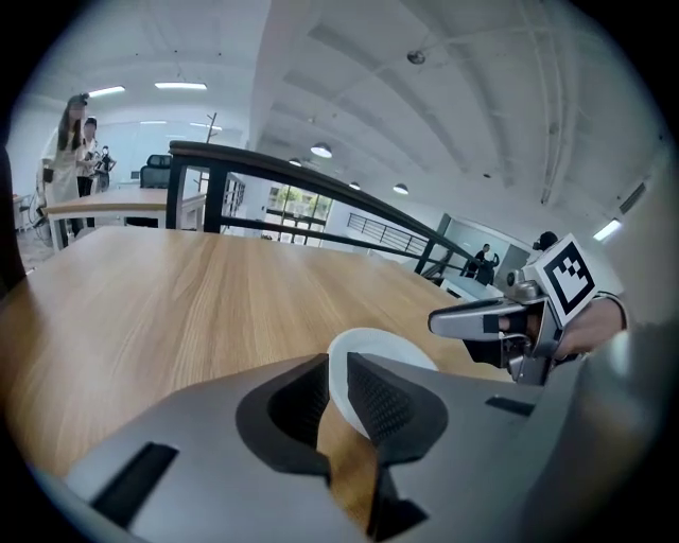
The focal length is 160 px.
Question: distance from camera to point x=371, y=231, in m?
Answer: 7.331

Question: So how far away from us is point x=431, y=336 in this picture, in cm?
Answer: 27.3

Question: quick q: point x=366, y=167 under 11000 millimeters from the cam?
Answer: Yes.

